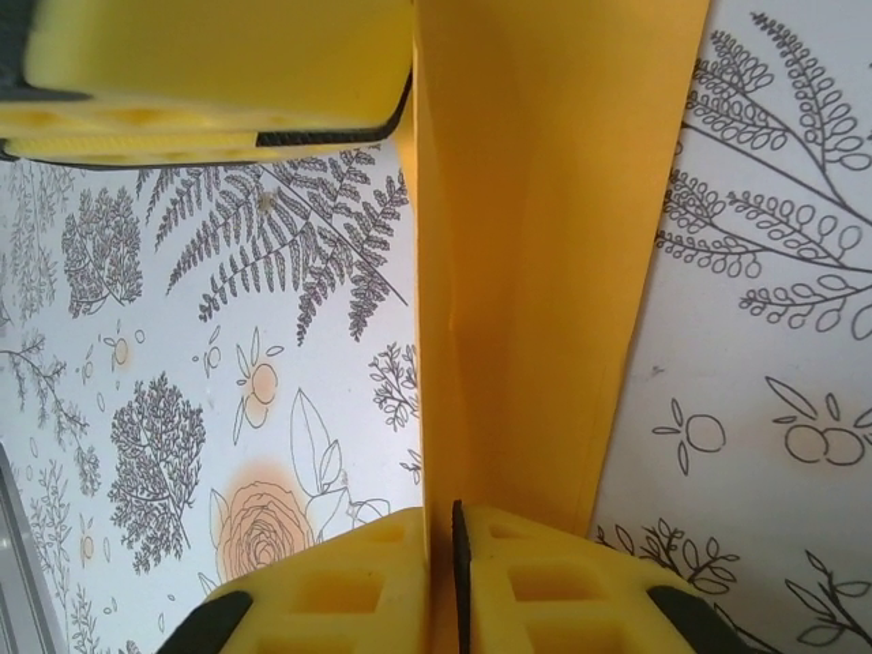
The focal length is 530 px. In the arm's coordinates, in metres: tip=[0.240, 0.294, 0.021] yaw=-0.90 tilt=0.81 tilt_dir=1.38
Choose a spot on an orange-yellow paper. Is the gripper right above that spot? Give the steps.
Orange-yellow paper: pixel (549, 101)
Where the gripper would land: (476, 518)
Offset right in the picture: about 0.022 m
Offset up in the picture: about 0.076 m
Picture right, in the arm's axes = (cos(yaw), sin(yaw)) = (cos(-0.90), sin(-0.90)) = (0.622, -0.783)
Picture up, in the arm's axes = (-sin(yaw), cos(yaw)) = (0.783, 0.622)
Move = offset right * picture right + offset up * picture up = 0.022 * (0.622, -0.783) + 0.076 * (0.783, 0.622) = (0.073, 0.030) m
Goal = tip + move = (0.240, 0.294) + (0.073, 0.030) = (0.313, 0.324) m
Length of the move = sqrt(0.073^2 + 0.030^2) = 0.079 m
Lined up (within 0.02 m)? 0.079 >= 0.02, so no
